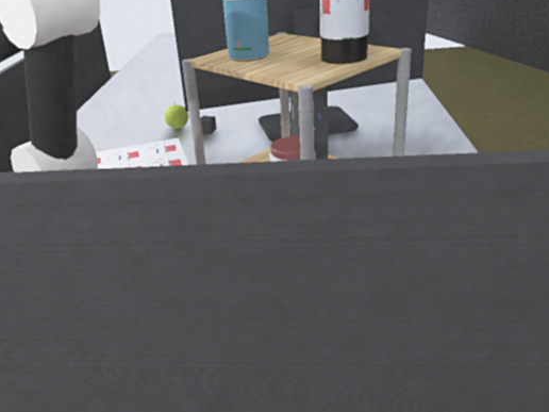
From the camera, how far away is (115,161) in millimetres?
1196

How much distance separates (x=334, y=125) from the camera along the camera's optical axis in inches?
50.51

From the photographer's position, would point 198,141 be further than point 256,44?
Yes

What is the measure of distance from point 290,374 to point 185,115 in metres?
0.956

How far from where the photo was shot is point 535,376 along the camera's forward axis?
0.482 meters

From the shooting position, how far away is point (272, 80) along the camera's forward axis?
2.657 ft

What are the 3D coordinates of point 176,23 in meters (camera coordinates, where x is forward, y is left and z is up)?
(1.131, 0.216, 0.401)

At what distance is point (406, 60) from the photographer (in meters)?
0.907

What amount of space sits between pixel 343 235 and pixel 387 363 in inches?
5.51

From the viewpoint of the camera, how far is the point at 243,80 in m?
1.228

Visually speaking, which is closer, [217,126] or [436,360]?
[436,360]

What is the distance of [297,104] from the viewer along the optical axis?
0.990 m

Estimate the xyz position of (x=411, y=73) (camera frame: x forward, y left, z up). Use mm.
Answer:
(1319, -332, 324)

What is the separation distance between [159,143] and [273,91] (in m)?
0.308

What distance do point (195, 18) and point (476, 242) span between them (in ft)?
2.963

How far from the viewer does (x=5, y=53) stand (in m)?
0.616

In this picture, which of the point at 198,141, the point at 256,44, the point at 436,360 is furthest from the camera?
the point at 198,141
